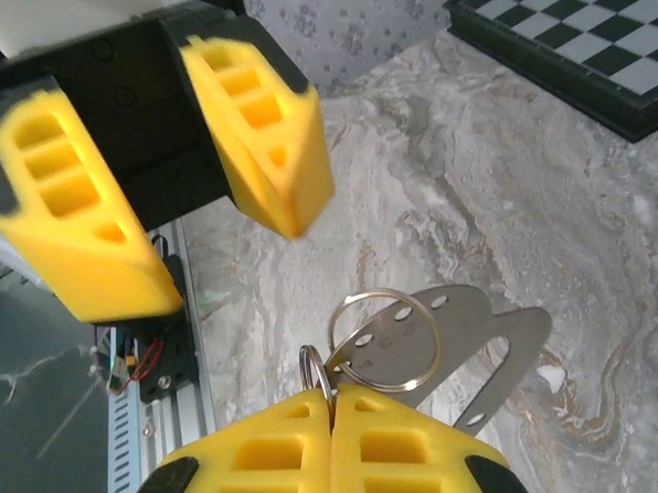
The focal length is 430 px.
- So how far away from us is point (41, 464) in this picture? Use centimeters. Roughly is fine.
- Approx. 48 cm
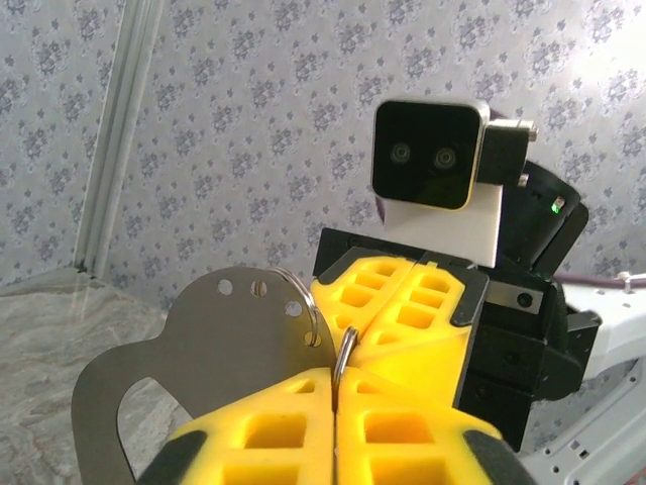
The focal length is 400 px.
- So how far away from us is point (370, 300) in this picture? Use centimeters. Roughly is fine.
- Approx. 12 cm
